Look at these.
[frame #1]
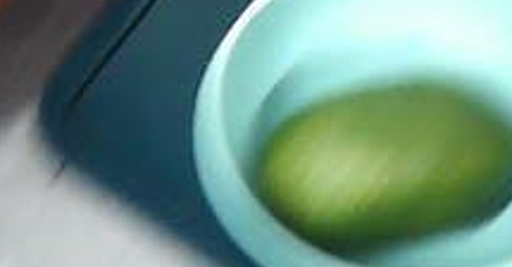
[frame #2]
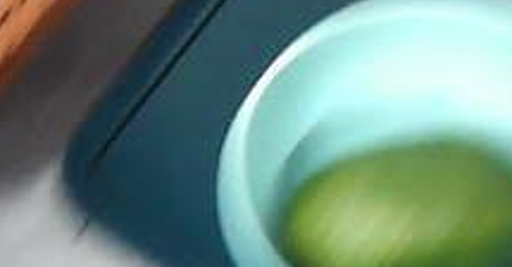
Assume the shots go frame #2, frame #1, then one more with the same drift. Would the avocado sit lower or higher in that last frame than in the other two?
higher
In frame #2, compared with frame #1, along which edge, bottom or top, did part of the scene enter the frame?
top
